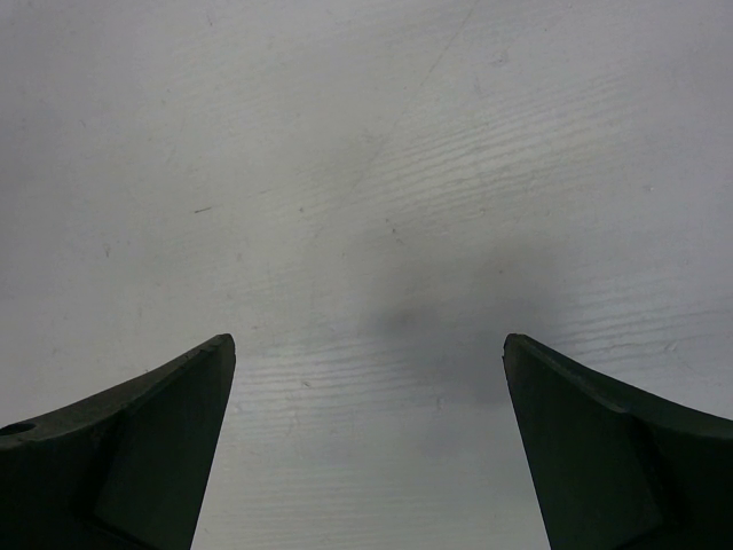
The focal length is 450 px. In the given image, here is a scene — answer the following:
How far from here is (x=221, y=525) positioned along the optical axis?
236 mm

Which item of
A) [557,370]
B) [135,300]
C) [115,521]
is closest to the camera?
[115,521]

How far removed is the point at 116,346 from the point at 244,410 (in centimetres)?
8.0

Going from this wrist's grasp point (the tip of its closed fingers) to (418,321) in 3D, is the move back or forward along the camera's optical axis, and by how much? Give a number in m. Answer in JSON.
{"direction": "forward", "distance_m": 0.048}

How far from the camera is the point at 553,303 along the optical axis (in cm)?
18.3

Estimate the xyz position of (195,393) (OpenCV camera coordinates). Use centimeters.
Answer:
(-4.7, 2.9, 11.7)

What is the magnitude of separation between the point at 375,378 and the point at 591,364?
9.2 centimetres

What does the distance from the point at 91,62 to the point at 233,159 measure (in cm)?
8.4

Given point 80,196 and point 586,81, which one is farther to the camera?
point 80,196

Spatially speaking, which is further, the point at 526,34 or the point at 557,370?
the point at 526,34

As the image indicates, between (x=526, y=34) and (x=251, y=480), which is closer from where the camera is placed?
(x=526, y=34)

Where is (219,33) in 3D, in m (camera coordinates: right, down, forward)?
(-0.070, -0.111, 0.200)

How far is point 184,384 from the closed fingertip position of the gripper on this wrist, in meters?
0.060

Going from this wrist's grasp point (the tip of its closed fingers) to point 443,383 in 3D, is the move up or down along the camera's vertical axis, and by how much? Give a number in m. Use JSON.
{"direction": "down", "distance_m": 0.026}

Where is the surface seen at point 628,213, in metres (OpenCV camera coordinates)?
(0.097, -0.026, 0.173)

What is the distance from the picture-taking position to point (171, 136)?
0.700ft

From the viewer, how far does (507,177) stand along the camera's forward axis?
182mm

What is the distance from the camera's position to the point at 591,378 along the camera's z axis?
10.2 centimetres

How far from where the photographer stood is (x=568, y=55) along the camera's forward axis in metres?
0.171

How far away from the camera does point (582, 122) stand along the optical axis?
173 millimetres

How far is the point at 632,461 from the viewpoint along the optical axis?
7.7cm

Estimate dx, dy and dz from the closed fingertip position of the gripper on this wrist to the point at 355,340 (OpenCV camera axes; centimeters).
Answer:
(-0.8, 0.9, 5.6)

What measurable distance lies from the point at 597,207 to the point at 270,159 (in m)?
0.140

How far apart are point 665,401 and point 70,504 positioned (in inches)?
4.14

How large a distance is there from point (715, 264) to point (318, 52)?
7.07 inches

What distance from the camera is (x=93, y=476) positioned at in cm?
7.4

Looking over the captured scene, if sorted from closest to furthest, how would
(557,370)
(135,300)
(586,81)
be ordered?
(557,370), (586,81), (135,300)
